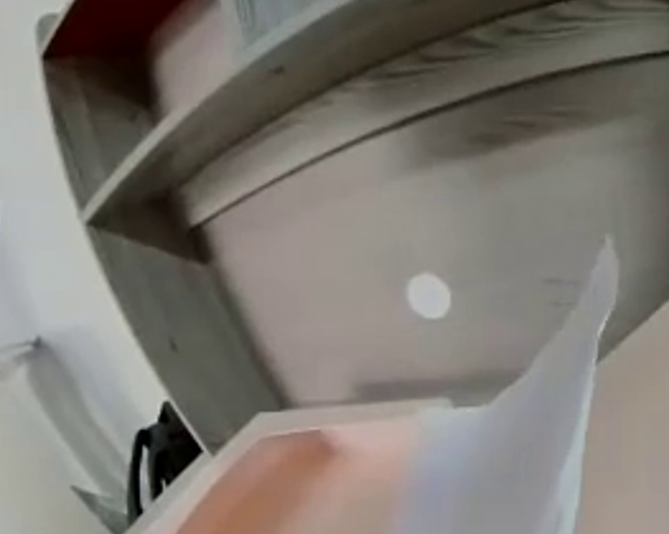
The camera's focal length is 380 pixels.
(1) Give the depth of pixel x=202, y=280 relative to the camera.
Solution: approximately 23.0 inches
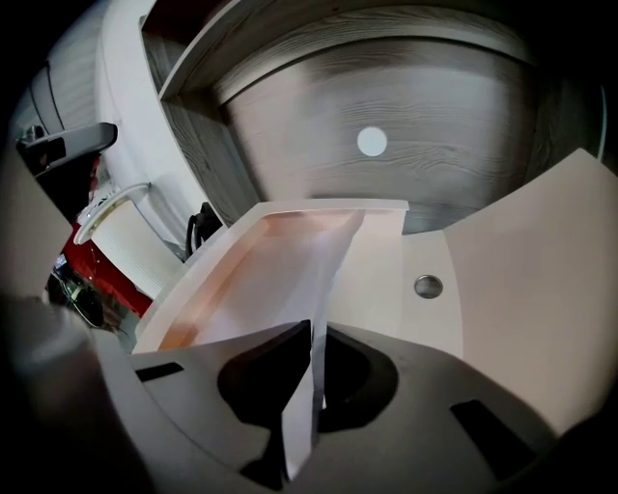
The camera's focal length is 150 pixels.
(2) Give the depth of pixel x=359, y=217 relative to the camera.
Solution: approximately 7.3 inches
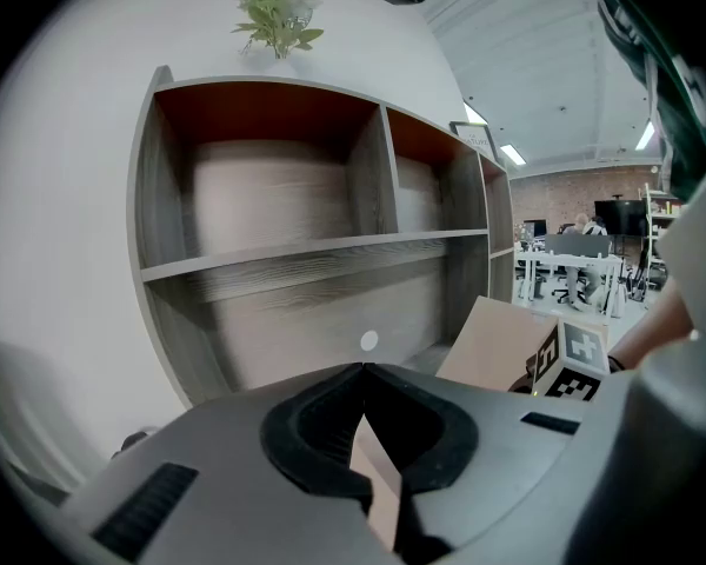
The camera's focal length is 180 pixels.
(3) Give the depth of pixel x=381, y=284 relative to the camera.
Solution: approximately 15.7 inches
